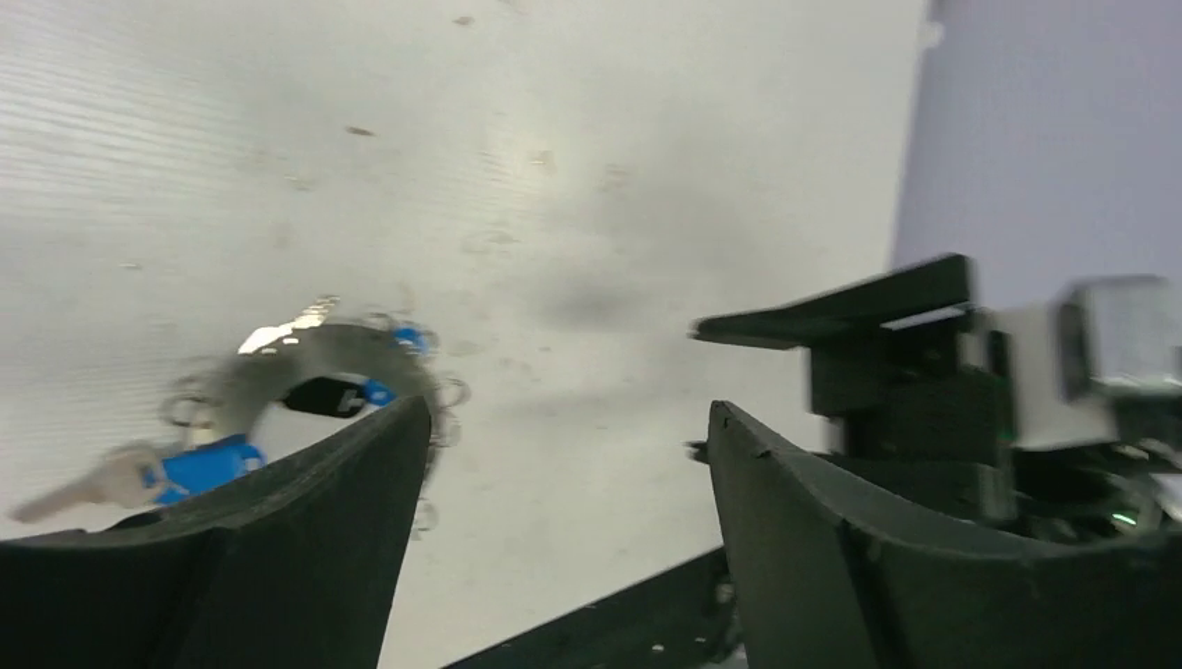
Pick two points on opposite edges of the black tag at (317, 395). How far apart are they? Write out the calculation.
Actual size ≈ 4.0 cm
Endpoints: (290, 391), (366, 402)
Size in the image = √((366 - 290)² + (402 - 391)²) = 77 px
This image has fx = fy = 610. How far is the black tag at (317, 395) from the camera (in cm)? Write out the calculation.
Distance = focal length · actual size / size in the image = 610 · 4.0 / 77 = 31.7 cm
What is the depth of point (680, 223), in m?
0.504
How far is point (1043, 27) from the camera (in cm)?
72.7
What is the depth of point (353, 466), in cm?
10.2
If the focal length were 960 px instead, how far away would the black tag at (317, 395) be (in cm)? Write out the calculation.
Distance = focal length · actual size / size in the image = 960 · 4.0 / 77 = 49.9 cm
